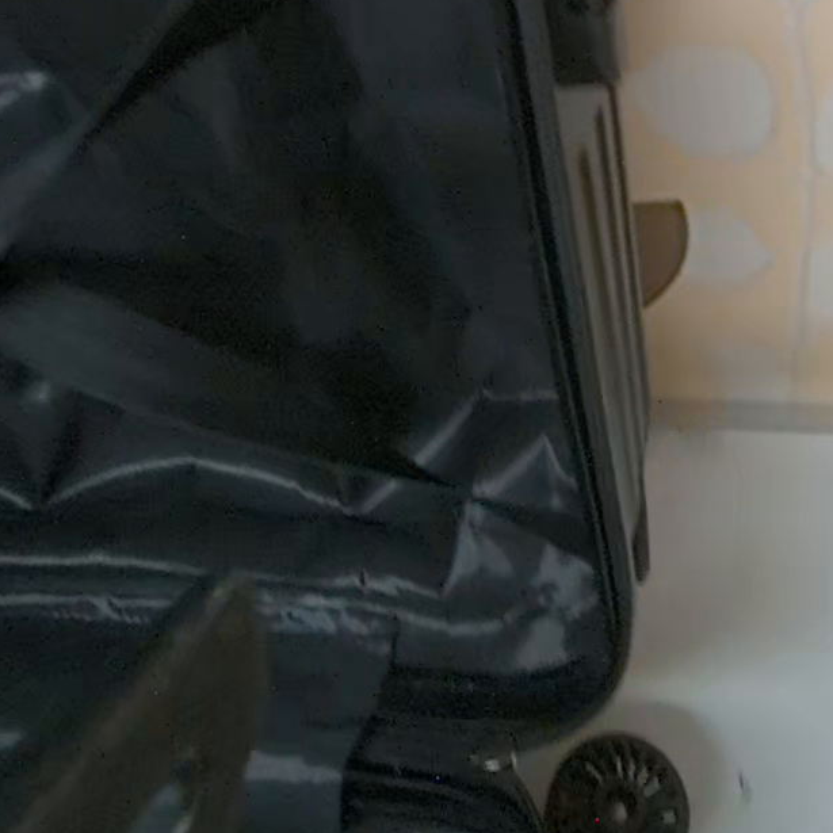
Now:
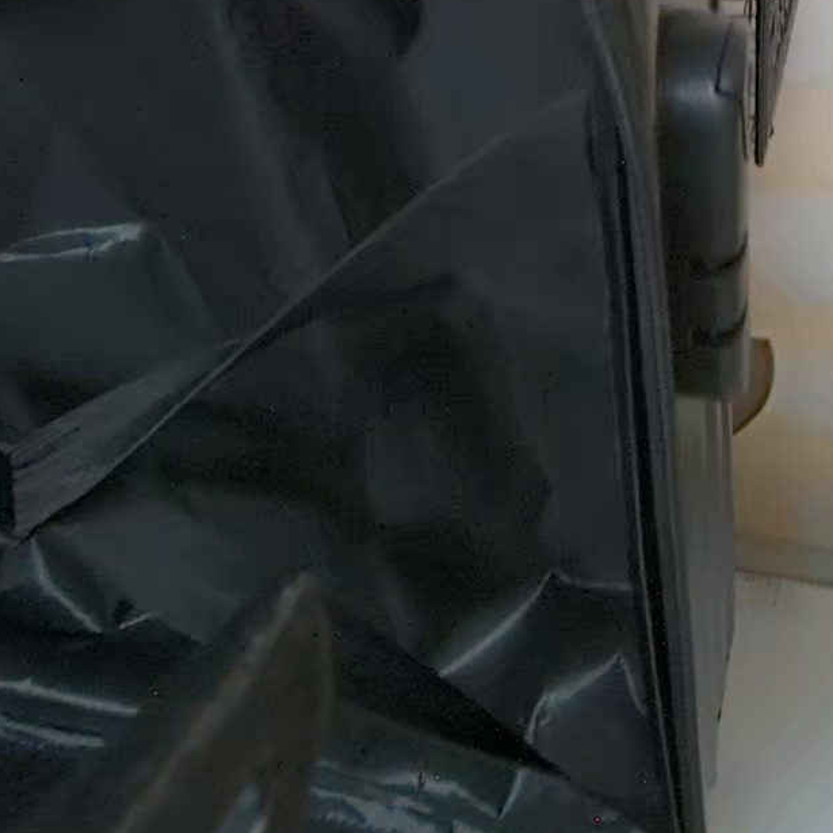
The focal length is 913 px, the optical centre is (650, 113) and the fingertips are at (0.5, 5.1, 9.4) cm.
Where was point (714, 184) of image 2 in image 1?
out of view
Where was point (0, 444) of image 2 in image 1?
out of view
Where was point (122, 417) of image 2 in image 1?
[25, 192]
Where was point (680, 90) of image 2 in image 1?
out of view
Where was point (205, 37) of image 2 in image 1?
out of view
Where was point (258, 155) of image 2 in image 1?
out of view
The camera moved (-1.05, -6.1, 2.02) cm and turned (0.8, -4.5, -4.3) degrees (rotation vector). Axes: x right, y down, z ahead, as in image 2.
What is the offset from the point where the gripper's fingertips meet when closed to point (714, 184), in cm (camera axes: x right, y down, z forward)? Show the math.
In image 1: out of view, so can't triangulate
Depth by eye ≈ 16.8 cm
Right of the camera = (x - centre x) * depth / focal length = (714 - 650) * 16.8 / 913 = 1.2 cm
Down from the camera = (y - centre y) * depth / focal length = (184 - 113) * 16.8 / 913 = 1.3 cm
From the fingertips = (right, down, depth) - fingertips = (1.2, 1.3, 16.8) - (0.5, 5.1, 9.4) = (0.7, -3.8, 7.4) cm
Is that point where the fingertips would close? no
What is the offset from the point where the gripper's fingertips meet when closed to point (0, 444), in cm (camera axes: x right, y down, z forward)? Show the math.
In image 1: out of view, so can't triangulate
Depth by eye ≈ 24.2 cm
Right of the camera ≈ -17.3 cm
Down from the camera ≈ 8.2 cm
From the fingertips = (right, down, depth) - fingertips = (-17.3, 8.2, 24.2) - (0.5, 5.1, 9.4) = (-17.8, 3.1, 14.8) cm
Is that point where the fingertips would close? no
